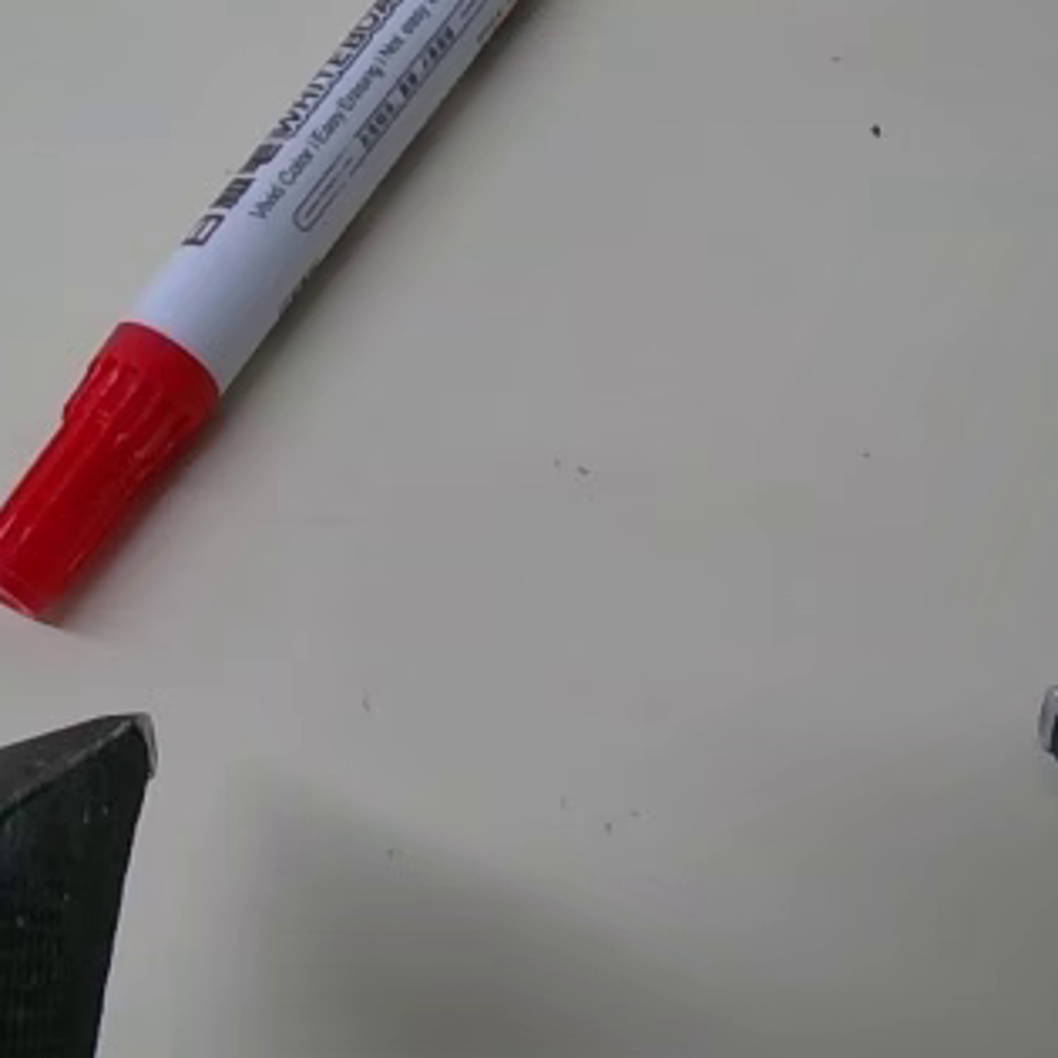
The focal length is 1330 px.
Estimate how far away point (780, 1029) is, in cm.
11.0
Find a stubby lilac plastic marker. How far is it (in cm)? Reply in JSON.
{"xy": [327, 156], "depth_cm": 15.8}
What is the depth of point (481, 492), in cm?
14.5
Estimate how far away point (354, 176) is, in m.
0.160
